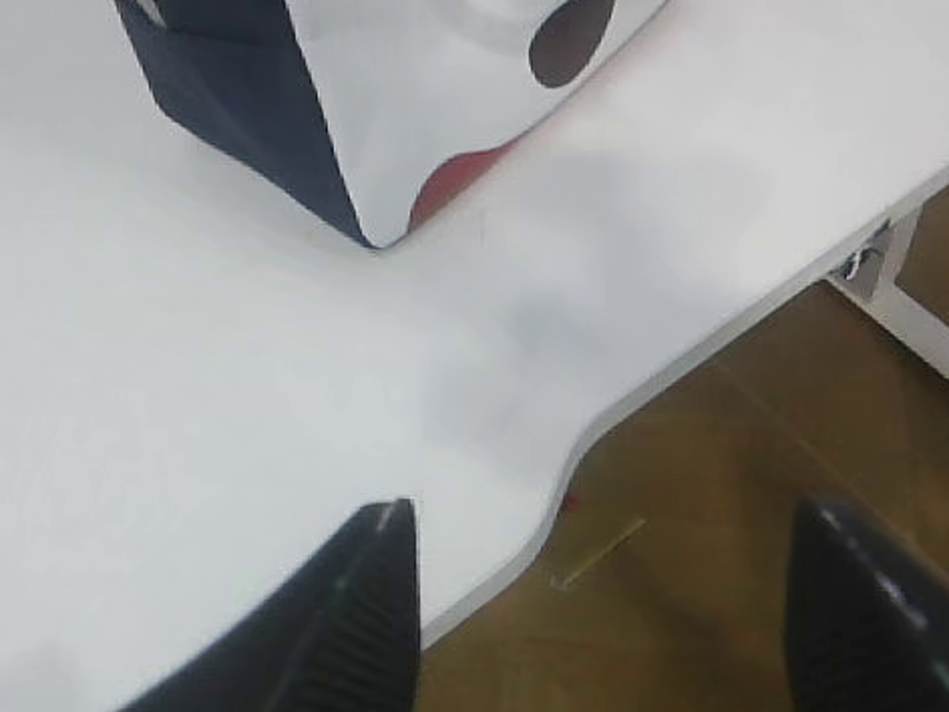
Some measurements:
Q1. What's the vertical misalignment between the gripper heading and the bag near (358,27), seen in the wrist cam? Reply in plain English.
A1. Offset is 0.044 meters up.

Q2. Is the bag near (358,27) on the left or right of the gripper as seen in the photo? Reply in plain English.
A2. Left.

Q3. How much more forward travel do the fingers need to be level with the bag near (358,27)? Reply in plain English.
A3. Close to 0.263 meters.

